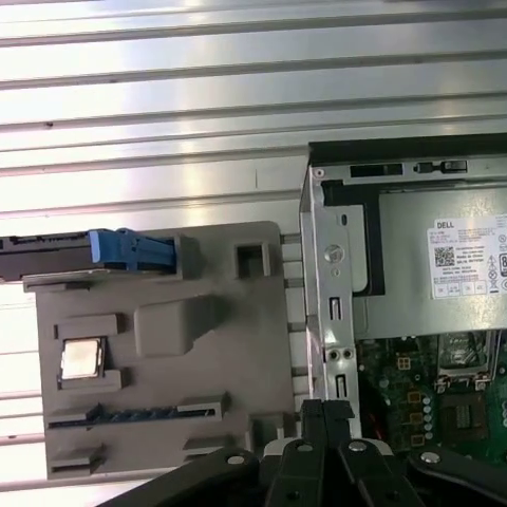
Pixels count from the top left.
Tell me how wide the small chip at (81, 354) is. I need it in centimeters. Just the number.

3.4

